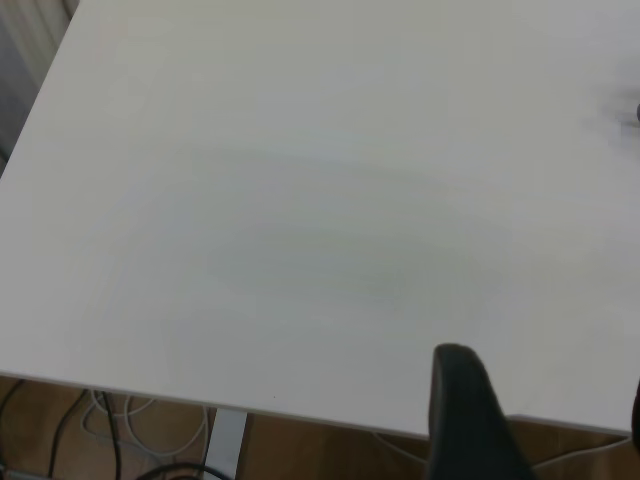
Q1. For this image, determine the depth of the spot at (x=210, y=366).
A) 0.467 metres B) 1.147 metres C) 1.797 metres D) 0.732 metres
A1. A) 0.467 metres

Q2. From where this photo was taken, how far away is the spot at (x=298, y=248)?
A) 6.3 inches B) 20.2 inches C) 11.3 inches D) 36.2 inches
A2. B) 20.2 inches

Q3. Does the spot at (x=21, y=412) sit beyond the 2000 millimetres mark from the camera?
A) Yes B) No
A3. B) No

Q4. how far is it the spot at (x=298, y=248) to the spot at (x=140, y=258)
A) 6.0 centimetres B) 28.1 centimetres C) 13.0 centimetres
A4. C) 13.0 centimetres

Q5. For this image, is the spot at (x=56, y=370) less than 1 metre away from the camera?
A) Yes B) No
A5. A) Yes

